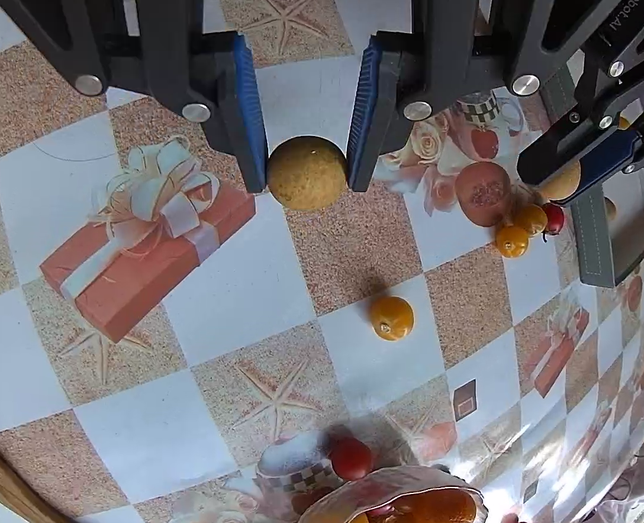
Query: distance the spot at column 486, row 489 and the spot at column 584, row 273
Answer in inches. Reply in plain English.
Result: The vector from the spot at column 486, row 489 to the spot at column 584, row 273 has a length of 7.8 inches.
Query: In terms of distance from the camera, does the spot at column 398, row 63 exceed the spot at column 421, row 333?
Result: no
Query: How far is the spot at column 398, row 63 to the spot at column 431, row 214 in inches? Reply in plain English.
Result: The estimated distance from the spot at column 431, row 214 to the spot at column 398, row 63 is 5.5 inches.
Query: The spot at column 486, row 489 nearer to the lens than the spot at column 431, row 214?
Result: no
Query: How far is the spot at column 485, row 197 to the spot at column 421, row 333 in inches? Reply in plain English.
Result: The 3D distance between the spot at column 485, row 197 and the spot at column 421, row 333 comes to 3.8 inches.
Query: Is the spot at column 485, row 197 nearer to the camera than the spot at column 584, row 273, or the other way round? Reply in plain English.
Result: The spot at column 584, row 273 and the spot at column 485, row 197 differ in depth, and the closer of them is the spot at column 485, row 197.
